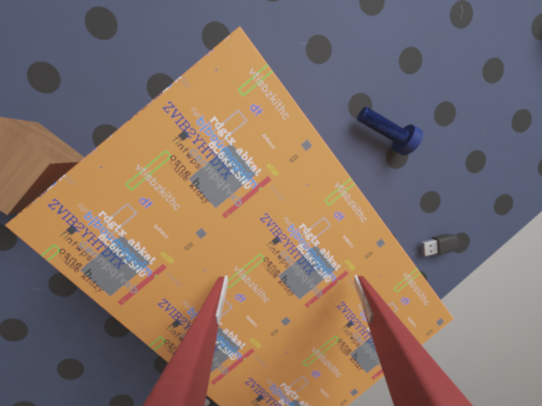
**Question:** what is distance between the USB stick seen at (440, 244) and the box seen at (243, 221)
(A) 0.04 metres
(B) 0.19 metres
(C) 0.11 metres
(D) 0.07 metres
**Answer:** B

**Question:** Give me the range from the camera to the surface at (317, 41).
(A) 0.19 metres
(B) 1.81 metres
(C) 0.85 metres
(D) 0.40 metres
**Answer:** A

**Question:** Which one is more distant from the lens: the USB stick seen at (440, 244) or the box seen at (243, 221)?
(A) the box
(B) the USB stick
**Answer:** B

